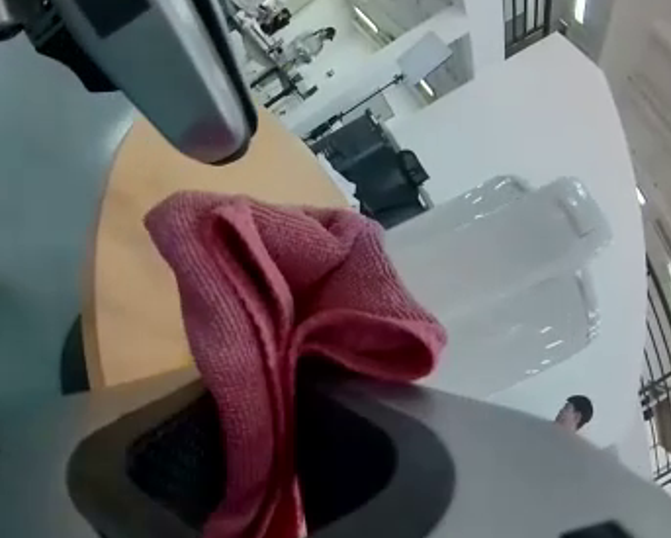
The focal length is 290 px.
The range from the camera to the surface at [380, 149] is 8.6 feet.
The range from the camera to the surface at [347, 190] is 7.6 feet.
The range from the camera to the surface at [482, 73] is 9.8 feet.
